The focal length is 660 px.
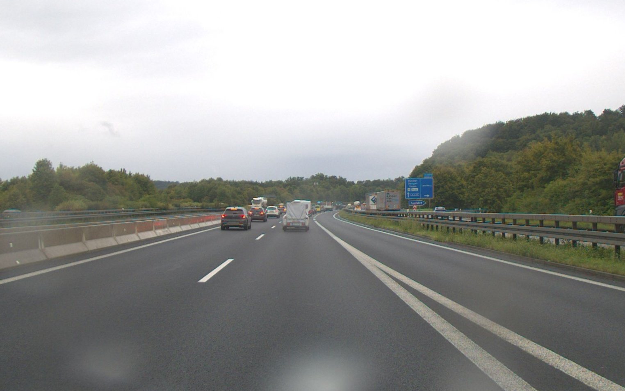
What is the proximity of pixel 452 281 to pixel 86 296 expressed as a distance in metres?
7.43

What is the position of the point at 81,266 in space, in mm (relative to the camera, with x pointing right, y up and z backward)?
(-5903, -1719, -16936)

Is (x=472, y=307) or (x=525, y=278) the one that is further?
(x=525, y=278)

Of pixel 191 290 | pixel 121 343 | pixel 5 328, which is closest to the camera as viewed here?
pixel 121 343

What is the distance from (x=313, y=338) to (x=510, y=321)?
3.05m

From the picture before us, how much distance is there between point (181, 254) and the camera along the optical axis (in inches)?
834

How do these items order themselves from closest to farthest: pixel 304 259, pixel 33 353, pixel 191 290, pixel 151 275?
pixel 33 353, pixel 191 290, pixel 151 275, pixel 304 259

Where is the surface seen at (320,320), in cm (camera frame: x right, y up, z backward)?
(11, -165, -916)

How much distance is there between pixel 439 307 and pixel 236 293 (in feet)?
12.0

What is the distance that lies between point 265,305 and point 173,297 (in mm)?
1869

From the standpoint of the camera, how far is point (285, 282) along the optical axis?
13.5 meters

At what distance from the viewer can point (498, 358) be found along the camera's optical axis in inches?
268

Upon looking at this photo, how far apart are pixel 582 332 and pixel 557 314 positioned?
1221 millimetres

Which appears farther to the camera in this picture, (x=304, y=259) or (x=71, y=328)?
(x=304, y=259)

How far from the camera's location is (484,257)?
838 inches

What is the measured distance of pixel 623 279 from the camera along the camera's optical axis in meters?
15.3

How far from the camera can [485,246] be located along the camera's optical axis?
25830mm

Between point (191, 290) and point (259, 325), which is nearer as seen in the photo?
point (259, 325)

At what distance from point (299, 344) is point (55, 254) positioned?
43.1 ft

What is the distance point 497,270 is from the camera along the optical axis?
1657 centimetres

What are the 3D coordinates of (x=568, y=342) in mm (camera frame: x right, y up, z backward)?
(3007, -1641, -7733)

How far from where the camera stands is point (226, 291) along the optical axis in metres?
12.1

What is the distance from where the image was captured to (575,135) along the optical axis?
71784 mm
